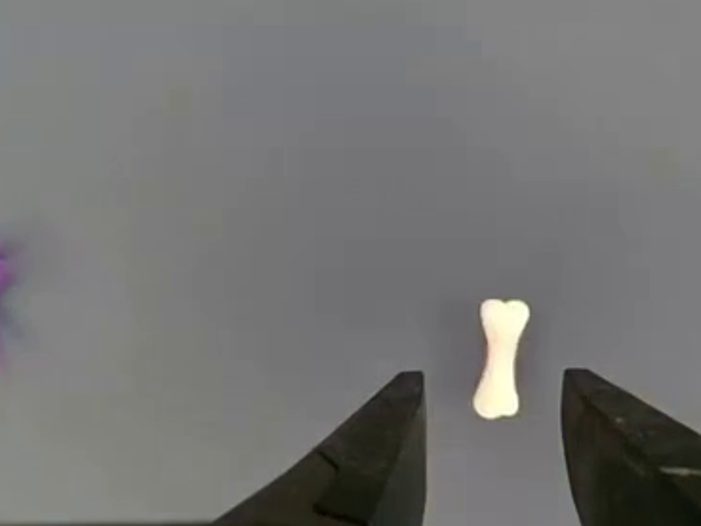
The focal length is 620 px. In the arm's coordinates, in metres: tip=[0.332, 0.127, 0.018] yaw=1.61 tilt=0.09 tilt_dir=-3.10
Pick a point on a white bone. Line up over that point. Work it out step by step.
White bone: pixel (505, 315)
Where the gripper would land: (486, 376)
Gap right in the image ≈ 0.004 m
Gap up in the image ≈ 0.013 m
Image right, in the arm's axes = (cos(yaw), sin(yaw)) = (cos(1.61), sin(1.61)) = (-0.039, 0.999)
Image up, in the arm's axes = (-sin(yaw), cos(yaw)) = (-0.999, -0.039)
Move = gap right · image right + gap up · image up = 0.004 · (-0.039, 0.999) + 0.013 · (-0.999, -0.039) = (-0.013, 0.003) m
Target = tip + move = (0.332, 0.127) + (-0.013, 0.003) = (0.319, 0.130) m
Distance to move = √((-0.013)² + 0.003²) = 0.013 m
Lined up already (within 0.02 m)? 0.013 < 0.02, so yes
